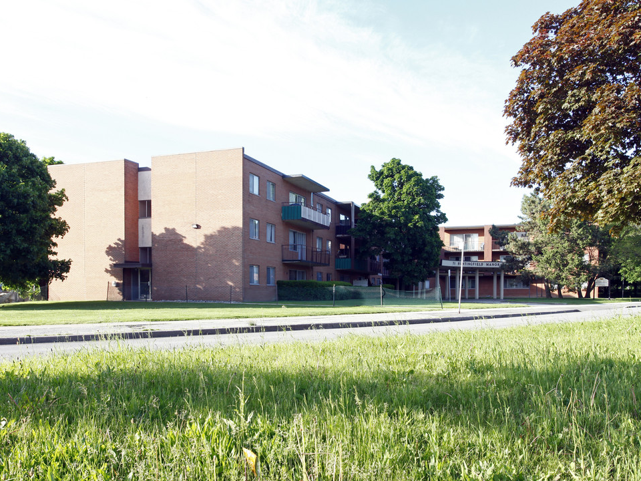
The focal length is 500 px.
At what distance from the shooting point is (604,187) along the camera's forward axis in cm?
1146

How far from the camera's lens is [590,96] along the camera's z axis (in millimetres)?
11995

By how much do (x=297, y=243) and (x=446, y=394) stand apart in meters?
37.4

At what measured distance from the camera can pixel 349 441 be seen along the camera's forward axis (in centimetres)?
310

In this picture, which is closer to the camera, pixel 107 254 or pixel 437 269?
pixel 107 254

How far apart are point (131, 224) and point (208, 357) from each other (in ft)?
104

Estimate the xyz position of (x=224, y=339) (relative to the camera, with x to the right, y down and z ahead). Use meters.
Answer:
(-2.05, 2.11, 10.64)

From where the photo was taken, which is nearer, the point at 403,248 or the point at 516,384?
the point at 516,384

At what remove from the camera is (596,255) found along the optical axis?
5706 centimetres

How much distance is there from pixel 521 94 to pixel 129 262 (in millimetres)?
27767

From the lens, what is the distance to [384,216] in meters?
44.1

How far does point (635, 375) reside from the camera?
513 cm

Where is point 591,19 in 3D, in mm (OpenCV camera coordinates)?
(6693, -5471, 12346)

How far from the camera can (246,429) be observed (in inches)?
125

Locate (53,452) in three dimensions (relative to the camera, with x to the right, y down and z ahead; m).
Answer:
(-1.58, 1.26, 2.97)

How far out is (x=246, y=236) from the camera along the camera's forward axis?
32947 millimetres

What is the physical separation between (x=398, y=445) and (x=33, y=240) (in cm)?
2805

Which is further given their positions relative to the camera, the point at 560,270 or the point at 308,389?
the point at 560,270

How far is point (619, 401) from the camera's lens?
4.05 m

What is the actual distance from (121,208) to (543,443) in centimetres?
3505

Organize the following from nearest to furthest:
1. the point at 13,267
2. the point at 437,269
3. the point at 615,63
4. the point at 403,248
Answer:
the point at 615,63 → the point at 13,267 → the point at 403,248 → the point at 437,269

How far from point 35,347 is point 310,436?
9331 millimetres

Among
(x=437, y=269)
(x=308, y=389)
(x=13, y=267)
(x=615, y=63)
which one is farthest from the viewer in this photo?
(x=437, y=269)
